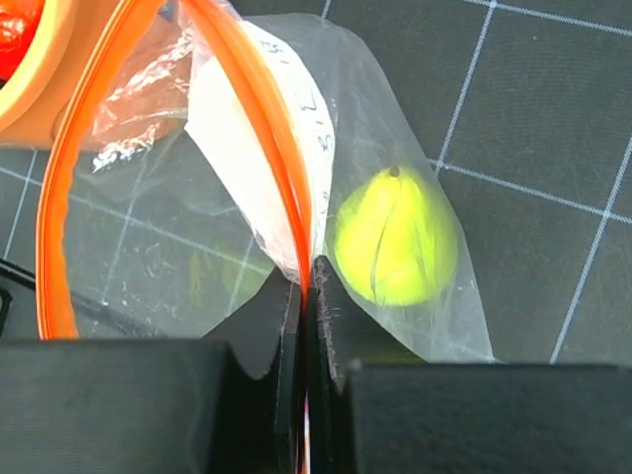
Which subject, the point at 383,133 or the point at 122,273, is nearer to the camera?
the point at 383,133

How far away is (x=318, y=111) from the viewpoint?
5.35 inches

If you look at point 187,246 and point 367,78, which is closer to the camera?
point 367,78

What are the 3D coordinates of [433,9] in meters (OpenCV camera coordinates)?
(0.078, -0.151, 0.336)

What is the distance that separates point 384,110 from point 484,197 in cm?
8.7

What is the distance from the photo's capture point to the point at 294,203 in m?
0.117

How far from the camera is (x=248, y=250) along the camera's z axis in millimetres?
369

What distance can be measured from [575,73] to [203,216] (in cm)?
26.7

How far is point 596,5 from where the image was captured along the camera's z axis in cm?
30.9

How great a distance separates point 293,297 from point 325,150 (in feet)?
0.133

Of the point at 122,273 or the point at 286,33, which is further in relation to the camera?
the point at 122,273

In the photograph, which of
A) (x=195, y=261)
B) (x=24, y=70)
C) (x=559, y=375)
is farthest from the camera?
(x=195, y=261)

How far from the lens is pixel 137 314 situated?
1.290 feet

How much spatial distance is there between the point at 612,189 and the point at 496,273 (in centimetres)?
8.5

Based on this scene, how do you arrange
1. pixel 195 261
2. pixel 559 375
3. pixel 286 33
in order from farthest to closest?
1. pixel 195 261
2. pixel 286 33
3. pixel 559 375

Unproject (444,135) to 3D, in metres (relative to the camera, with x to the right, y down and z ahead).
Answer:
(0.084, -0.067, 0.337)

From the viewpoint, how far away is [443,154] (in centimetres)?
33.7

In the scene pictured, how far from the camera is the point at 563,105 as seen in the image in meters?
0.317

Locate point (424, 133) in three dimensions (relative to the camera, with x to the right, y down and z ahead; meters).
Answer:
(0.072, -0.069, 0.340)

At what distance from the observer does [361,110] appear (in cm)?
34.5

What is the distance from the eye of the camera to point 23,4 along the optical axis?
1.022 feet

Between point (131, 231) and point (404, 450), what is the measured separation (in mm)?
386

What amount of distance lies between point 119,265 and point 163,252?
0.123ft
